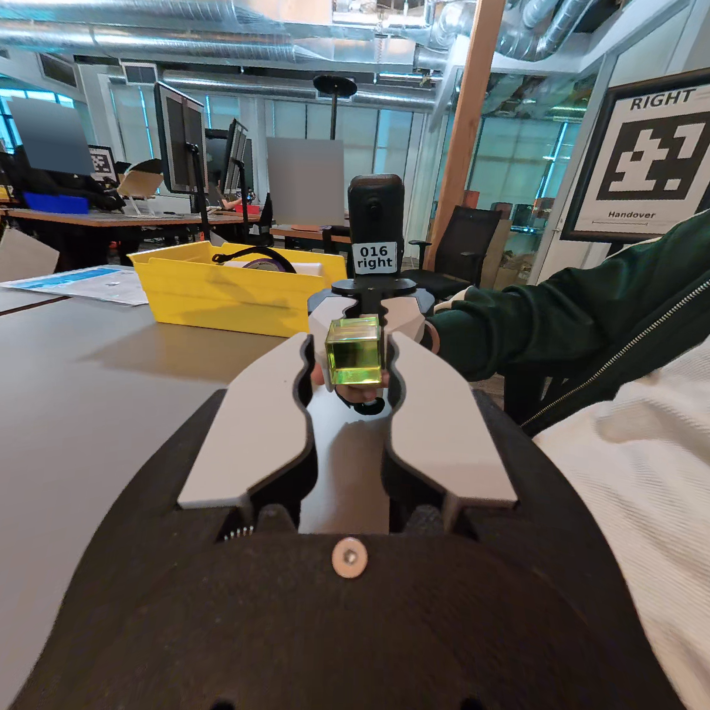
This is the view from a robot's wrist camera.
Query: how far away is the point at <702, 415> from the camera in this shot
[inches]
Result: That's 7.4 in.
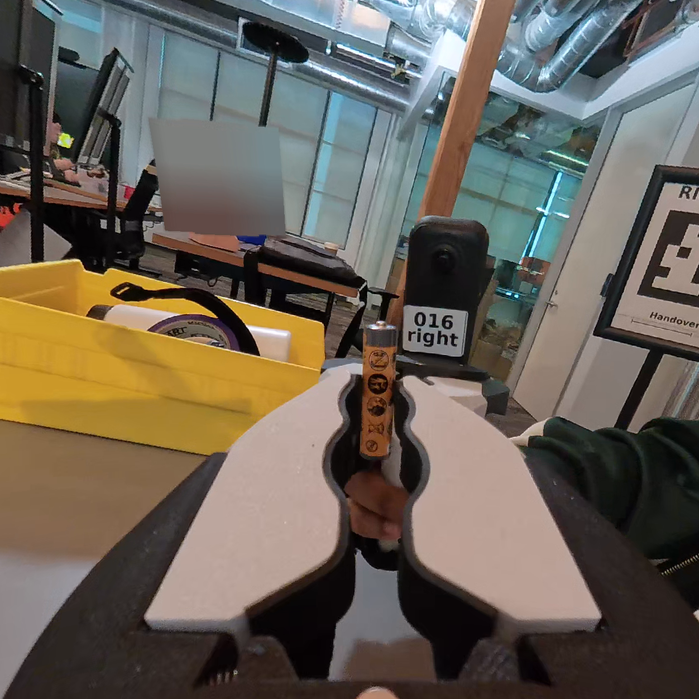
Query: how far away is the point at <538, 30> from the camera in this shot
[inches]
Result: That's 134.2 in.
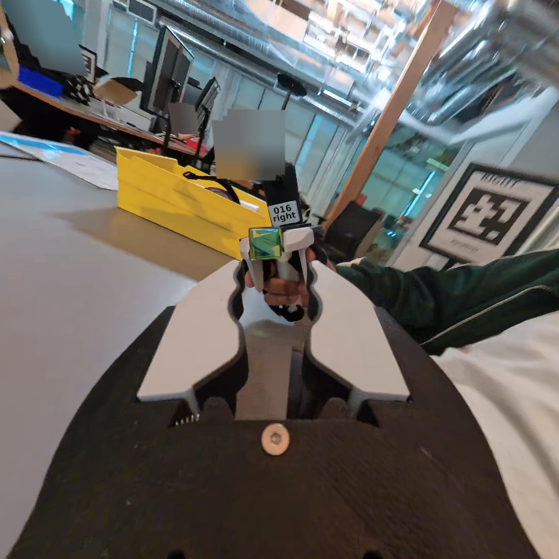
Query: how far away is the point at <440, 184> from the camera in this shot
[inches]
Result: That's 138.6 in.
